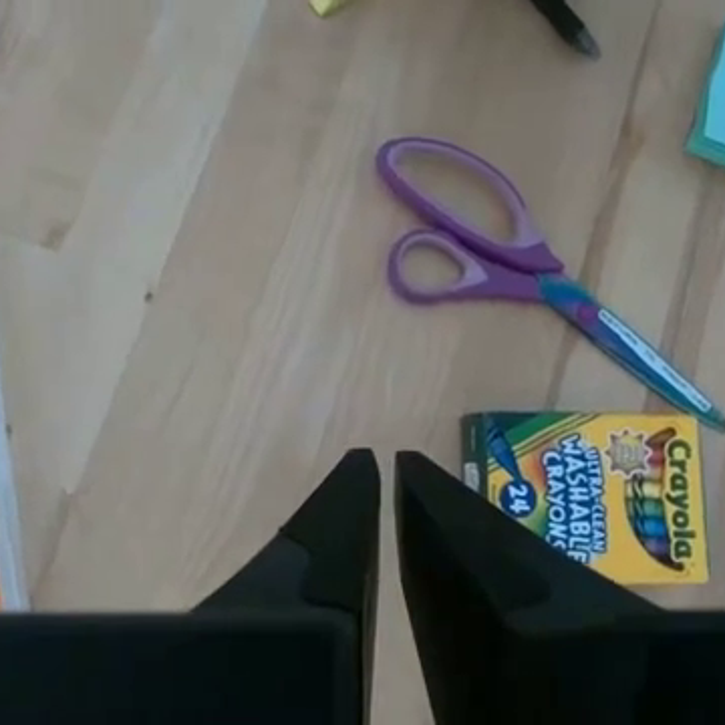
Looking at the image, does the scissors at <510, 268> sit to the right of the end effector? Yes
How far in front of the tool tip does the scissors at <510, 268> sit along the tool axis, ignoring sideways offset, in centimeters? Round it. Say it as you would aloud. Twenty centimetres
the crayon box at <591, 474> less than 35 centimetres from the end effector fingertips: Yes
